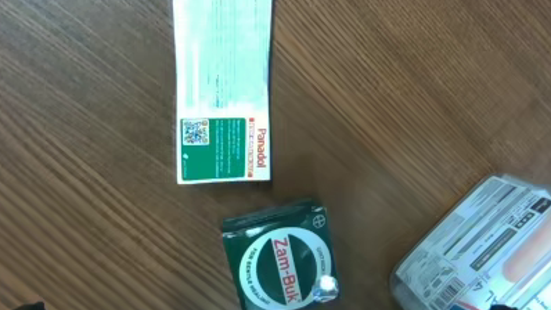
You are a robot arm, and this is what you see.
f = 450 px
The physical width of the small dark green Zam-Buk box comes out to 6 cm.
The z-distance from the camera to the small dark green Zam-Buk box is 26 cm.
